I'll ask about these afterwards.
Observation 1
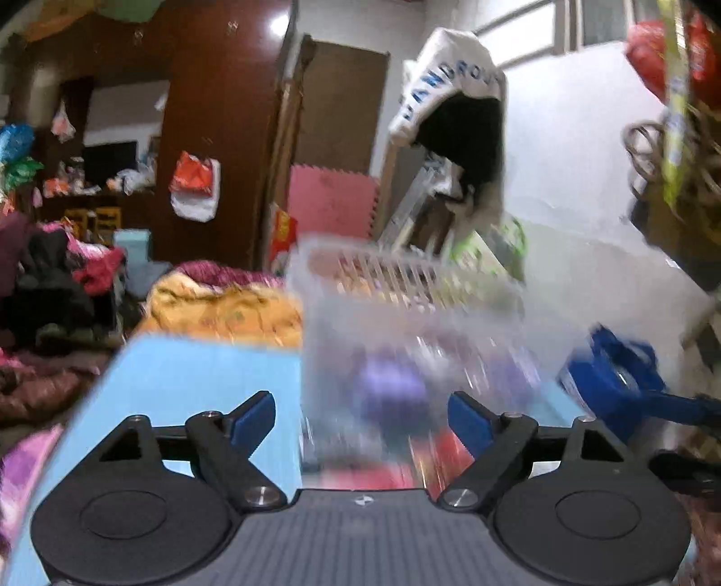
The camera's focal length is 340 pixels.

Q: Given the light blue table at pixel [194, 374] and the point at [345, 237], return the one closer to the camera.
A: The light blue table at pixel [194, 374]
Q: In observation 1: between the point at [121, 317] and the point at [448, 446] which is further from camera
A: The point at [121, 317]
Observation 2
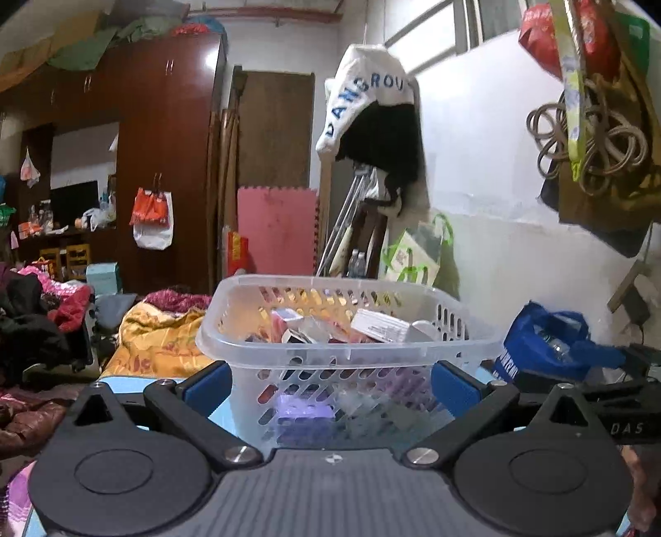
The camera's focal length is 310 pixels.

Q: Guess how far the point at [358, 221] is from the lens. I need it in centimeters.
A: 184.0 centimetres
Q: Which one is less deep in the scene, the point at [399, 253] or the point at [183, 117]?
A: The point at [399, 253]
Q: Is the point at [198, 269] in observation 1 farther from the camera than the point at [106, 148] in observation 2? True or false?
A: False
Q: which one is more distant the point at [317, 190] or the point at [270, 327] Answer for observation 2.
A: The point at [317, 190]
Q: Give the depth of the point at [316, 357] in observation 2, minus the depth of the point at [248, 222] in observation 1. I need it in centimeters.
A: -197.6 centimetres
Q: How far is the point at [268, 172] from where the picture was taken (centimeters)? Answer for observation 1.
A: 230.7 centimetres
